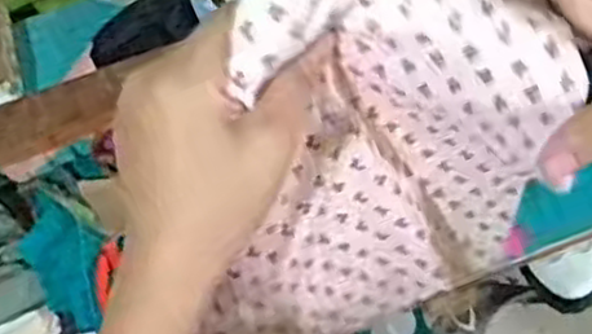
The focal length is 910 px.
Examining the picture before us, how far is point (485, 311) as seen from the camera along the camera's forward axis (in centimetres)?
130.6

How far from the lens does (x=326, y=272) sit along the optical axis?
44.1 cm

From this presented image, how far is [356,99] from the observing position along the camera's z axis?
0.397m

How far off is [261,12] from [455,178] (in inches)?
6.58

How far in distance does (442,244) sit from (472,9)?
0.166 m

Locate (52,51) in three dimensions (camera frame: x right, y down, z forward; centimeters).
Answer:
(-25.2, -12.1, 97.4)

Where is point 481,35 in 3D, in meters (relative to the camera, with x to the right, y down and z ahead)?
(0.070, -0.050, 0.341)

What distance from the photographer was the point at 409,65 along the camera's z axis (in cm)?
36.1

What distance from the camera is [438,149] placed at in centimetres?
42.8

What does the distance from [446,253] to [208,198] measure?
0.565 feet

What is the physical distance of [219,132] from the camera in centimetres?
34.1

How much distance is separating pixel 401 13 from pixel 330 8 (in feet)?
0.092

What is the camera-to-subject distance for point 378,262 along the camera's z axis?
17.76 inches

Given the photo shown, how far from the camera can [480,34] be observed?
0.341 metres

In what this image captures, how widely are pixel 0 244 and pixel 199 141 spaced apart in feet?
1.750

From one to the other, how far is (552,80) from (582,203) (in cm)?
50.2

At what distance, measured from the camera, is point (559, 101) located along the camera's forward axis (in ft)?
1.138

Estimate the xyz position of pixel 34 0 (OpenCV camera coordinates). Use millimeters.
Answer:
(-285, -182, 1024)
